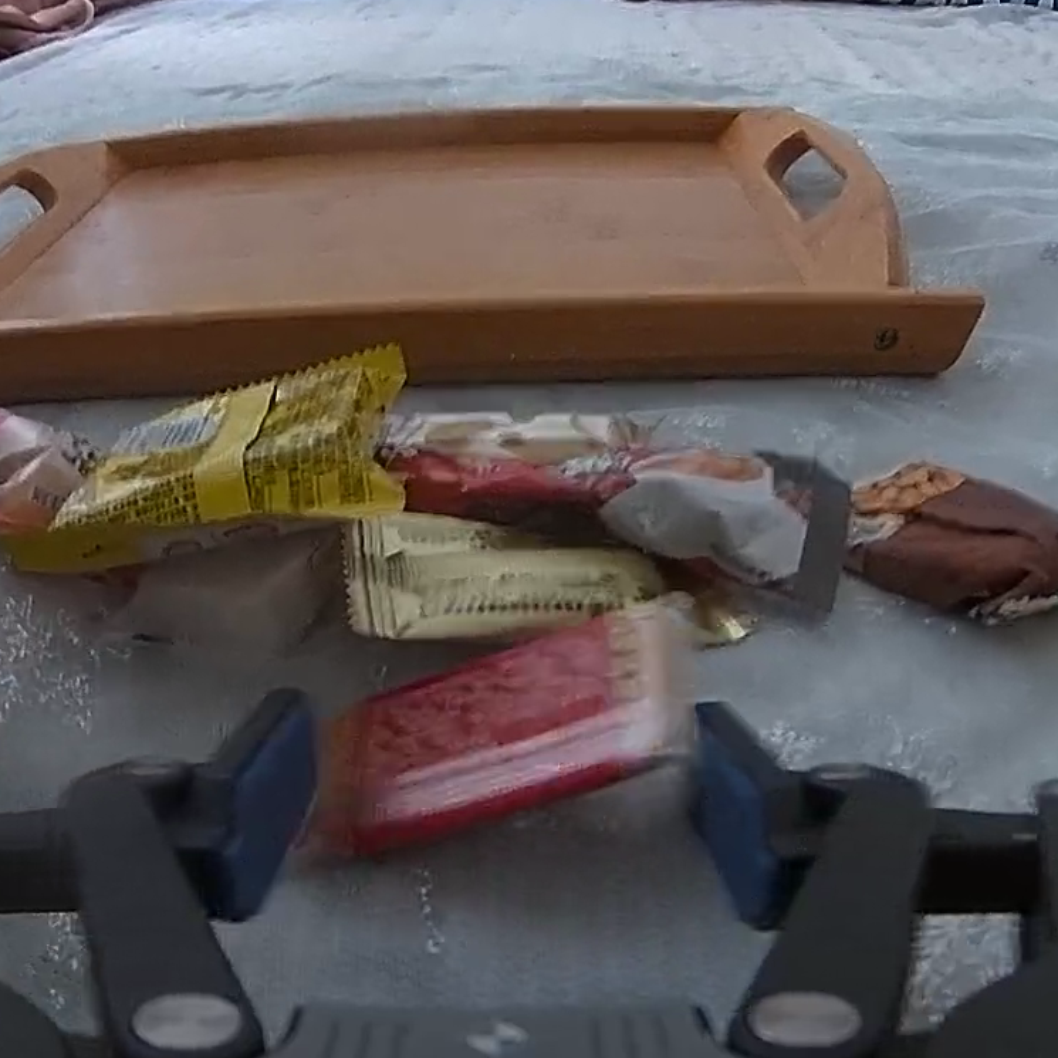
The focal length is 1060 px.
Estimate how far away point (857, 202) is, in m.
0.345
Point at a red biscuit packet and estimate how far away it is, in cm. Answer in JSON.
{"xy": [555, 715], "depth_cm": 14.6}
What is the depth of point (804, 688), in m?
0.185
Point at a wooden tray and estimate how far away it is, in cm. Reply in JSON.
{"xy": [493, 240], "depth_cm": 38.2}
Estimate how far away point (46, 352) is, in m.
0.297
